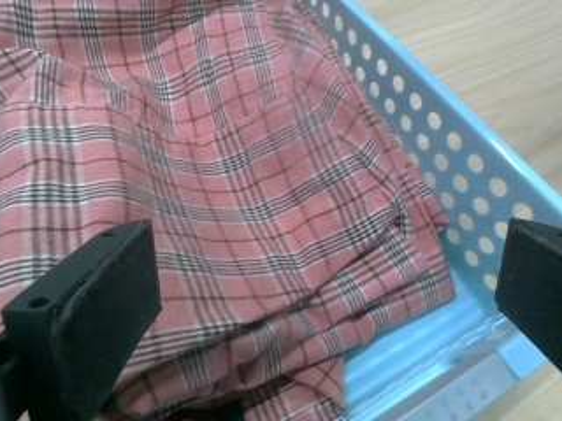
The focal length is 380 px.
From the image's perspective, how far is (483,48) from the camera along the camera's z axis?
0.33m

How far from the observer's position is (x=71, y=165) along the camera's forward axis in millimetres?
150

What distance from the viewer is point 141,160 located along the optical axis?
169mm

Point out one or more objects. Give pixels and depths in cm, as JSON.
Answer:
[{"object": "basket", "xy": [461, 174], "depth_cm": 18.7}, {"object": "cloth", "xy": [197, 183], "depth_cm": 19.5}]

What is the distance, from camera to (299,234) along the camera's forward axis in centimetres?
19.1

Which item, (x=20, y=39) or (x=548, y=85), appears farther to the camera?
(x=548, y=85)

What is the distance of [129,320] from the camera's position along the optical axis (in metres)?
0.08

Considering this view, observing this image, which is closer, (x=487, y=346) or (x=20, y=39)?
(x=487, y=346)

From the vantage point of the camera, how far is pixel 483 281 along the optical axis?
19.9 cm

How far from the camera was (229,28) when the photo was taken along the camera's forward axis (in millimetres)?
227

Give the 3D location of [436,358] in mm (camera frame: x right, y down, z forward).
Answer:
(67, 64, 163)

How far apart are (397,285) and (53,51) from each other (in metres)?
0.22

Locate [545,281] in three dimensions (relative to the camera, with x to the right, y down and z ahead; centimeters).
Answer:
(5.4, 1.5, 7.7)

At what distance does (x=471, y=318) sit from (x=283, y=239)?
0.11 m

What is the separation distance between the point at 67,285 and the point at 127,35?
0.656 ft

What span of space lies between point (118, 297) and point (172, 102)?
17.0 centimetres

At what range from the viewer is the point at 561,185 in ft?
0.85
